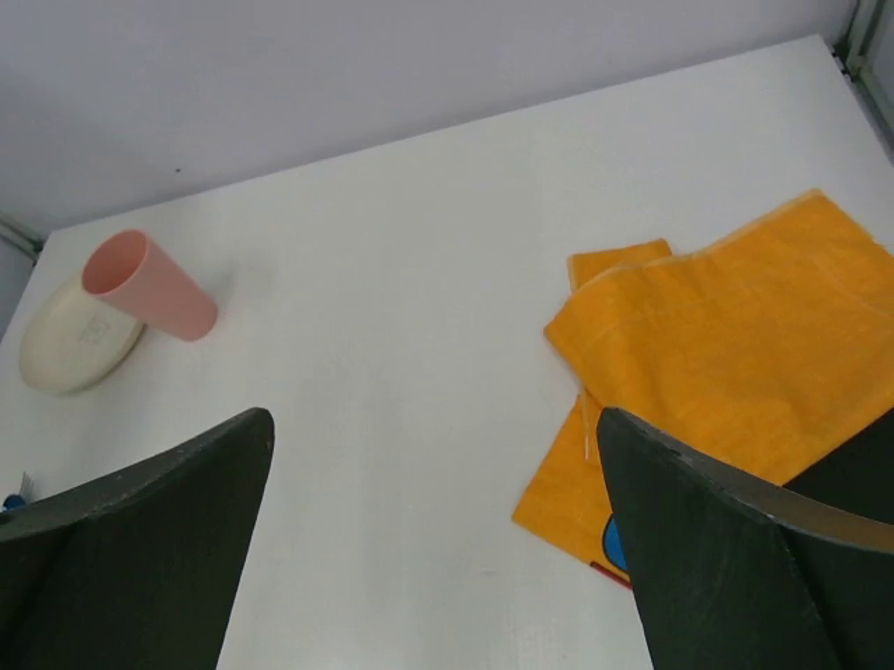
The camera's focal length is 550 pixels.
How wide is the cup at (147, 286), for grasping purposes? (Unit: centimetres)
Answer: 7.6 centimetres wide.
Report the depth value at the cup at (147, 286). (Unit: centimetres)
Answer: It's 56.8 centimetres away.
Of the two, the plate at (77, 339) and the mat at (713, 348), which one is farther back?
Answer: The farther one is the plate.
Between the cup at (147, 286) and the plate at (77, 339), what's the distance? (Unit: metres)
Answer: approx 0.249 metres
